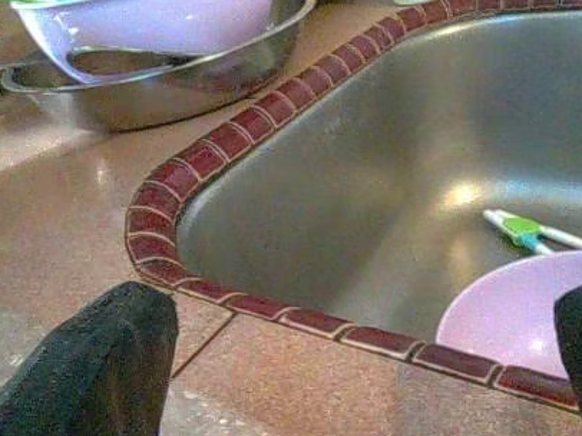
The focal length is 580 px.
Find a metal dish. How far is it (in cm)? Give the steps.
Position in the image: (154, 96)
Opposite edges: (39, 105), (298, 35)
Span in pixels = sqrt((298 - 39)^2 + (105 - 35)^2) = 268 px
Actual span: about 13.5 cm
Distance from the camera = focal length * actual span / span in pixels = 580 * 13.5 / 268 = 29.2 cm
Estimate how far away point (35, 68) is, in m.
0.33
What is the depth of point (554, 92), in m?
0.39
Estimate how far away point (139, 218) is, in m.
0.22
